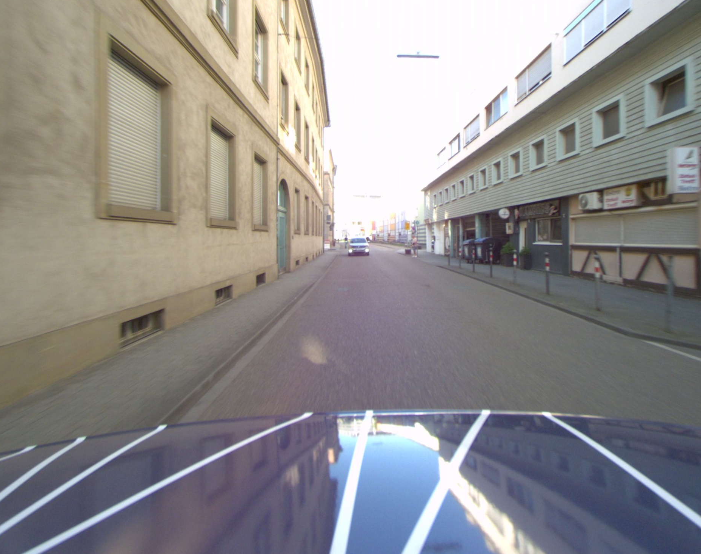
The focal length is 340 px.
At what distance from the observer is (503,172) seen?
15.9 metres

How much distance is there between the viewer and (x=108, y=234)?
435 centimetres

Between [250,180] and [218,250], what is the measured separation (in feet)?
9.02

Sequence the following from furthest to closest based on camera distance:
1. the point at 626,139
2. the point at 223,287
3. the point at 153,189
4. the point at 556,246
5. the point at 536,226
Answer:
1. the point at 536,226
2. the point at 556,246
3. the point at 626,139
4. the point at 223,287
5. the point at 153,189

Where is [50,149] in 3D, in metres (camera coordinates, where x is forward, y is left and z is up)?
(3.51, 2.99, 1.29)

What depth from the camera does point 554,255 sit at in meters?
12.8

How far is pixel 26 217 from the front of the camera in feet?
11.0

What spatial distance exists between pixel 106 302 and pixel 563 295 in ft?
32.9

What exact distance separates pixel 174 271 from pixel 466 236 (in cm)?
2178

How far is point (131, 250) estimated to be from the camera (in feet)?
15.7

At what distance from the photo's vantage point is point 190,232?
250 inches

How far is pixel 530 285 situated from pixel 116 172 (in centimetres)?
1133

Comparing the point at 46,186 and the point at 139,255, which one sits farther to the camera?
the point at 139,255

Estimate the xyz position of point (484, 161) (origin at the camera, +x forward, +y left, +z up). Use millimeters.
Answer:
(18391, -7585, 6520)

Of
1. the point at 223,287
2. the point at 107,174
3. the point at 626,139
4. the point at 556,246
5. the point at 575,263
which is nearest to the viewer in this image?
the point at 107,174

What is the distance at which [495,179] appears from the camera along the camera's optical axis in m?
17.1

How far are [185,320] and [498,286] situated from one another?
9.05 metres

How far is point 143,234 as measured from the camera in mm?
5012

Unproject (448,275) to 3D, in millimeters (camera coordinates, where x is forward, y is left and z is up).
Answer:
(14480, -4204, 94)

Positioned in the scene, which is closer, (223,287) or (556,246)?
(223,287)

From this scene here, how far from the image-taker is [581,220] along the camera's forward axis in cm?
1110

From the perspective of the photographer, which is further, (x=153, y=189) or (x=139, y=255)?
(x=153, y=189)

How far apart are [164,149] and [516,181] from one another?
14330mm
